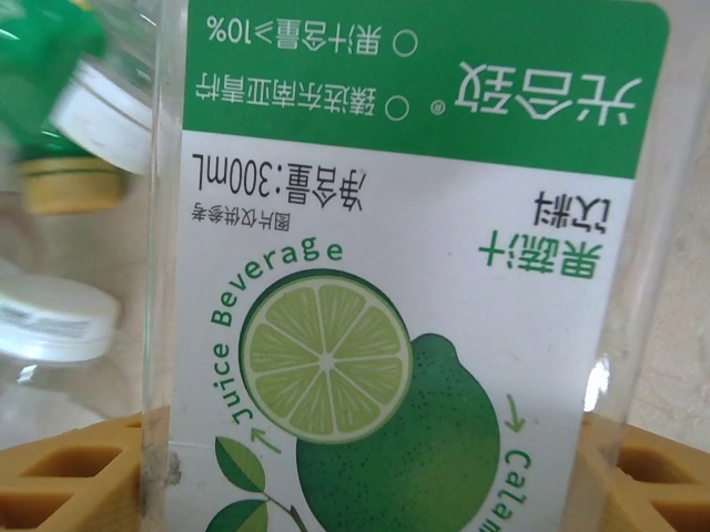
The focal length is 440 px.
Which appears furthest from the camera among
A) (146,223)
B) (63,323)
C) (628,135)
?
(146,223)

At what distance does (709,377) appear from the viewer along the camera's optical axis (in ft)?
0.479

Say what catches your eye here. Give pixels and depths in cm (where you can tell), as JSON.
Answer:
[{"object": "white cap", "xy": [57, 316], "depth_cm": 13.9}, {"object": "yellow cap", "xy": [72, 184], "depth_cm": 15.0}, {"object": "clear lime juice bottle", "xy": [387, 278]}]

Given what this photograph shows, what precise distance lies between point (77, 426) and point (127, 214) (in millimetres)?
91

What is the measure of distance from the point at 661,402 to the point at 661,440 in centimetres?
9.6

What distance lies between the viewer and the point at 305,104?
4.8cm

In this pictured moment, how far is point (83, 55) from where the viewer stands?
0.472ft

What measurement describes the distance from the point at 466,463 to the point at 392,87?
4.5 centimetres

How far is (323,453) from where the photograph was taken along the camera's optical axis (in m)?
0.055

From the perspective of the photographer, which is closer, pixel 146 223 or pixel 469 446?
pixel 469 446

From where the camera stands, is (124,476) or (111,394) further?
(111,394)

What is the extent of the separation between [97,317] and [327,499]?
0.413 ft

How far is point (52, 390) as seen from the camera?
0.182m

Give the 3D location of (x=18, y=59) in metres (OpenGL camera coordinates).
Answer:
(-0.111, 0.068, -0.144)

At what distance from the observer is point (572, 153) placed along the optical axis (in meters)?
0.046

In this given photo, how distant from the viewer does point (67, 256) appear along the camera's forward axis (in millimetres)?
180

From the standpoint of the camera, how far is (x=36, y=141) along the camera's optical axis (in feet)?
0.493

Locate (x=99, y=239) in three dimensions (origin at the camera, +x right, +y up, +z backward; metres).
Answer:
(-0.103, 0.010, -0.177)
